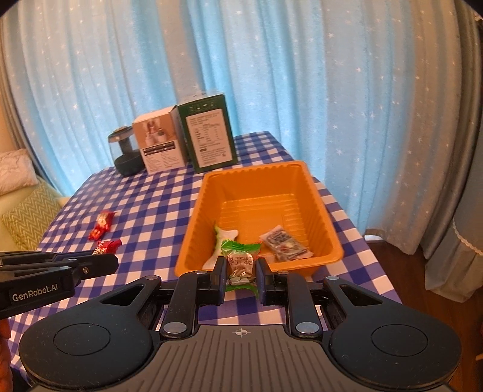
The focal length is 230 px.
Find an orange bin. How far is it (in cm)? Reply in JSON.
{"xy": [254, 199], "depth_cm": 48.9}
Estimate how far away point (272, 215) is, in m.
0.44
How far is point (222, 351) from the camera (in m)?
0.05
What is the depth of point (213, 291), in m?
0.09
